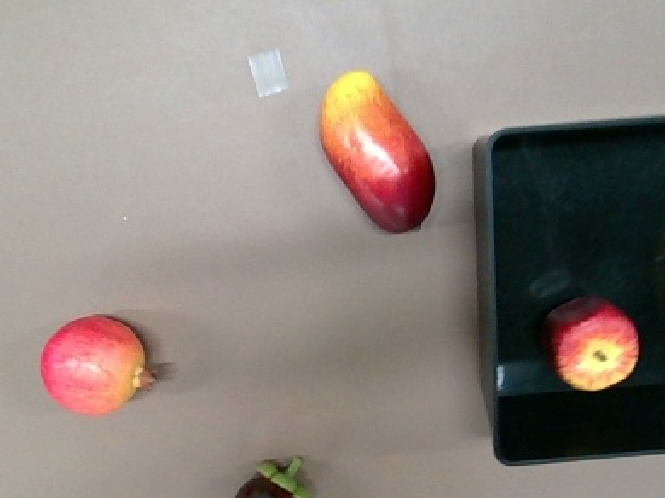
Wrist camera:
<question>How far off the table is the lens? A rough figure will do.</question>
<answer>530 mm</answer>
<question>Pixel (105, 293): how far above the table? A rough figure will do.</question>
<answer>0 mm</answer>
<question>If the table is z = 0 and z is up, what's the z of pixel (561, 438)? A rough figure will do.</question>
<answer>72 mm</answer>
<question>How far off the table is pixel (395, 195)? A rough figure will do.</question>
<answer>53 mm</answer>
